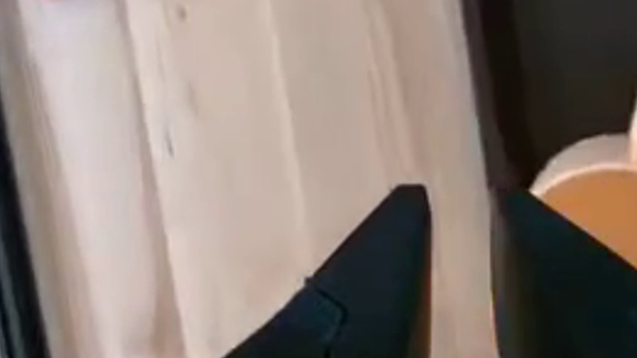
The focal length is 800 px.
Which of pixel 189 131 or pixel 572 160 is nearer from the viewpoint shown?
pixel 572 160

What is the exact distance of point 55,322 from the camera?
503mm

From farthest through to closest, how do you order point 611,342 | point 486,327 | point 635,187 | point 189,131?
point 189,131 > point 486,327 > point 635,187 > point 611,342

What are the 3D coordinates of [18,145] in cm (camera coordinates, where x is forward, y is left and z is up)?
(48.8, 17.6, 2.1)

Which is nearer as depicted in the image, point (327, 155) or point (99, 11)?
point (327, 155)

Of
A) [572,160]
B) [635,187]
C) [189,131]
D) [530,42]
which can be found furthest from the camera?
[189,131]

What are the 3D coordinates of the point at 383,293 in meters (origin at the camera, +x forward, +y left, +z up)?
(0.075, -0.006, -0.010)

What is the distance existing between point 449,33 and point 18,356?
0.33 m

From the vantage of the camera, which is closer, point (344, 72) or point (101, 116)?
point (344, 72)

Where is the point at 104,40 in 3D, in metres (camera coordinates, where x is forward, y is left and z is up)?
(0.451, 0.119, 0.078)

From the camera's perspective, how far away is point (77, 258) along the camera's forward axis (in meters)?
0.49

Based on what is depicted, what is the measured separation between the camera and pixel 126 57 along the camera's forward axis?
447 mm

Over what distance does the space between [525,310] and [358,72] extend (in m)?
0.32

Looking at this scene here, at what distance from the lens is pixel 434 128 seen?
38.8cm

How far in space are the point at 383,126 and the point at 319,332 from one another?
1.096 ft

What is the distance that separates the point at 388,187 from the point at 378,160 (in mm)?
15

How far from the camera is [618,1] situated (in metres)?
0.34

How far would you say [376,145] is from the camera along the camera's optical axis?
1.319 feet

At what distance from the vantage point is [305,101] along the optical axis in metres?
0.41

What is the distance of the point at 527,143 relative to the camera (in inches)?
14.36

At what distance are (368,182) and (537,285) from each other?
328 millimetres

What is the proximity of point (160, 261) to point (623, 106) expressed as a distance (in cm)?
26.6

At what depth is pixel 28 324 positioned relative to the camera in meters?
0.51
